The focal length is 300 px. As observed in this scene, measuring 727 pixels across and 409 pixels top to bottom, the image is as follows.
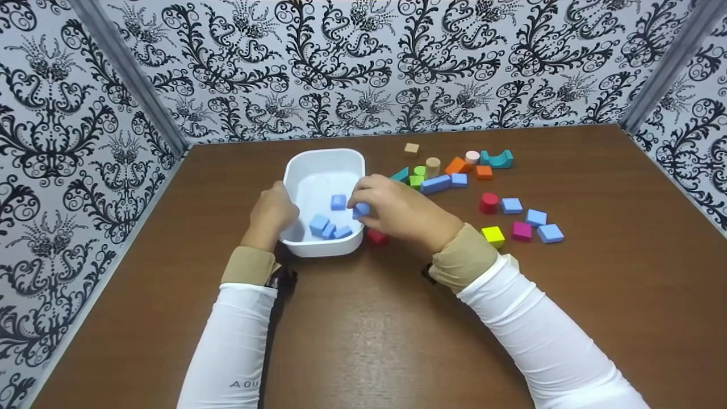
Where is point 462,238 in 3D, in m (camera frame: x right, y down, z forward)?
(0.128, 0.046, 0.376)

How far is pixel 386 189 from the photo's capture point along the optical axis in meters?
0.421

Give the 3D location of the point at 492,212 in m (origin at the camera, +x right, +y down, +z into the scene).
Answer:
(0.259, 0.021, 0.589)

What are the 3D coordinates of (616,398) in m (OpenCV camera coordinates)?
(0.265, 0.204, 0.308)

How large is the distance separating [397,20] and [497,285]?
0.517m

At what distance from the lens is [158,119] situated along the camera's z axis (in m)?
0.764

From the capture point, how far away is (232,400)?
1.161ft

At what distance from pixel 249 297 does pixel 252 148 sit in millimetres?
526

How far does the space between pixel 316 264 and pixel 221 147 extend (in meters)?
0.502

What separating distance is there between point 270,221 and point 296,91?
1.240 ft

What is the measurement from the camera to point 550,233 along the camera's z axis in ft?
1.727

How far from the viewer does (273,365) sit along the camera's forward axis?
0.426 meters

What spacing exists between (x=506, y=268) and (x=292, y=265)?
34.3 cm

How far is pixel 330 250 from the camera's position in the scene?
1.698ft

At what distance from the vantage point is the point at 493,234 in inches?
20.29

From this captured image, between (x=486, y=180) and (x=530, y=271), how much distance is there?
21.8 centimetres

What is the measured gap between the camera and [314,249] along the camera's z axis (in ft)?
1.681

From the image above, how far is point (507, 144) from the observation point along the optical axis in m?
0.728
